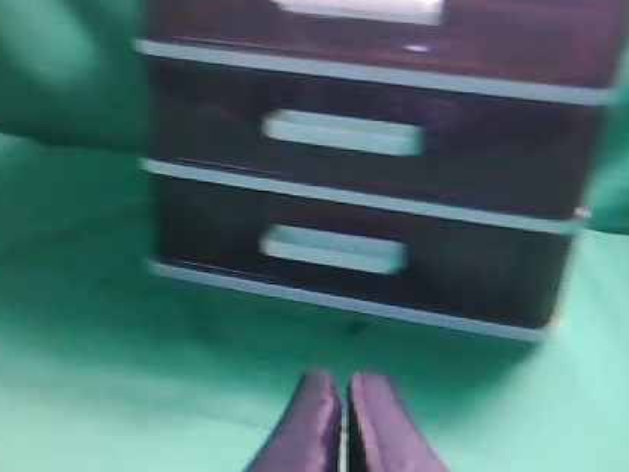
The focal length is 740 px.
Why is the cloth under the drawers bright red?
The cloth under the drawers is actually green, not red.
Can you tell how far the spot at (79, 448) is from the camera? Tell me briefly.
About 413mm from the camera.
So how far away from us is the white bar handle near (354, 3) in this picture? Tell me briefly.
About 436mm.
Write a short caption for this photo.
A robot gripper faces a dark drawer unit with pale handles on a green surface.
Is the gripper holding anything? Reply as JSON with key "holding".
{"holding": false}
